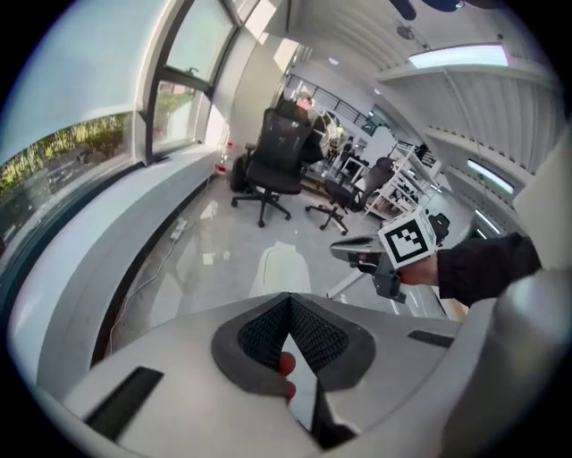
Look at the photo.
**depth from camera for the point at (199, 136)
Answer in m.**
1.28

**Straight-line distance, the point at (339, 233) to the point at (400, 190) (m)?**
2.44

**At what distance from the camera does the point at (394, 201) appear (m)?**
2.30

**Estimate depth: the point at (400, 190). Answer in m.**
2.68

